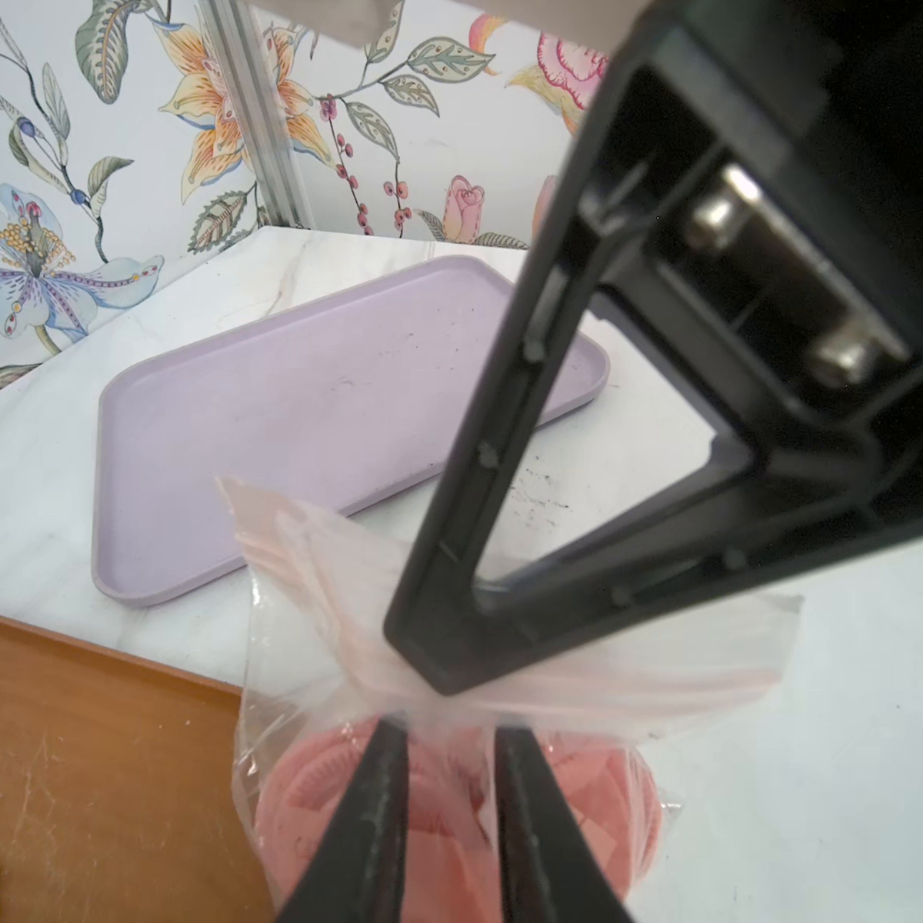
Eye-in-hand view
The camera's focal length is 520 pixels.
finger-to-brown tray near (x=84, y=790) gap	18.0 cm
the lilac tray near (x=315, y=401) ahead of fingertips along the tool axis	25.8 cm
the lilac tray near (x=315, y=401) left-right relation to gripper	left
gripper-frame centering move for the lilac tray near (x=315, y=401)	left: 9.2 cm / down: 4.1 cm
